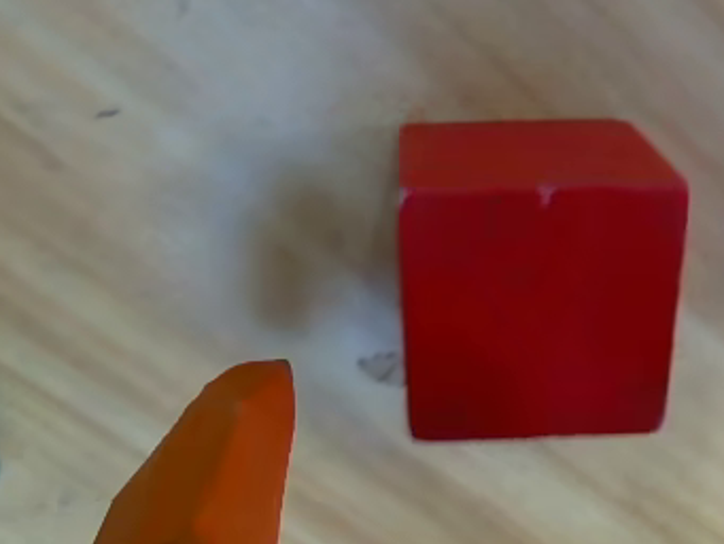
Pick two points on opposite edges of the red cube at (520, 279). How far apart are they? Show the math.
Physical span ≈ 3.9 cm
Endpoints: (399, 283), (681, 274)
Span in the image = √((681 − 399)² + (283 − 274)²) = 282 px
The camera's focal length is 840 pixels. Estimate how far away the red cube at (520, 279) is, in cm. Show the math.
Depth = focal length × physical span ÷ span in the image = 840 × 3.9 ÷ 282 = 11.6 cm
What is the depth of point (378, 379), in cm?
16.8
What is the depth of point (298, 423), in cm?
17.1
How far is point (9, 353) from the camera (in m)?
0.160
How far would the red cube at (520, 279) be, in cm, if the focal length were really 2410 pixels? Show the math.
Depth = focal length × physical span ÷ span in the image = 2410 × 3.9 ÷ 282 = 33.3 cm
